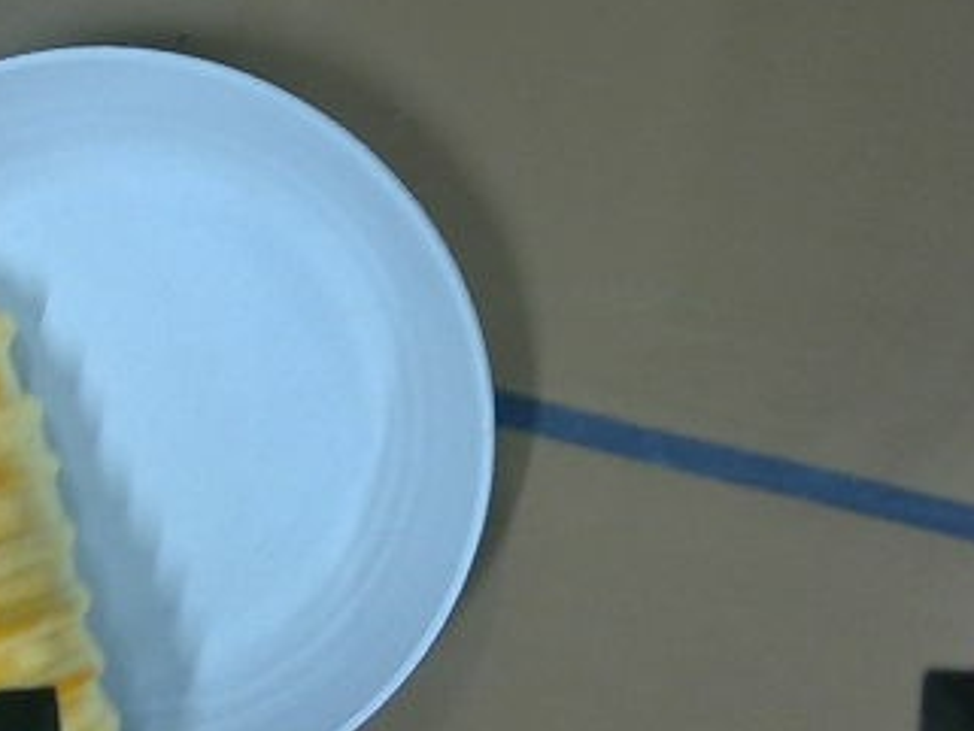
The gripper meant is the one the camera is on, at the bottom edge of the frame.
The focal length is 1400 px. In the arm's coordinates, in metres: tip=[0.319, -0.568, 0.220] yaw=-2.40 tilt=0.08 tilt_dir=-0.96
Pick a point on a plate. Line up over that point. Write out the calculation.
Plate: pixel (253, 350)
Where the gripper would land: (417, 405)
Offset right in the image ~ -0.044 m
Offset up in the image ~ 0.014 m
Image right, in the arm's axes = (cos(yaw), sin(yaw)) = (cos(-2.40), sin(-2.40)) = (-0.737, -0.675)
Image up, in the arm's axes = (-sin(yaw), cos(yaw)) = (0.675, -0.737)
Move = offset right * image right + offset up * image up = -0.044 * (-0.737, -0.675) + 0.014 * (0.675, -0.737) = (0.042, 0.019) m
New position = tip + move = (0.319, -0.568) + (0.042, 0.019) = (0.361, -0.549) m
Distance to move = sqrt(0.042**2 + 0.019**2) = 0.046 m
Lined up to begin with (within 0.02 m)? 0.046 >= 0.02, so no
